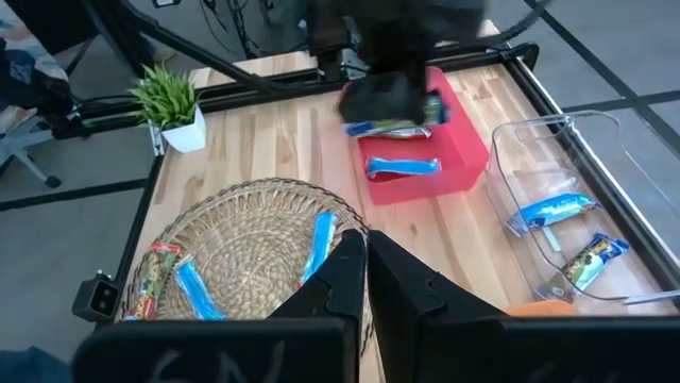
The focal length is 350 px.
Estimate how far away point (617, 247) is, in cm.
43.0
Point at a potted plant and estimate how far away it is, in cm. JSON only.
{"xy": [171, 113], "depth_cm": 60.4}
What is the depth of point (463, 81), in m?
0.713
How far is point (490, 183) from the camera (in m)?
0.546
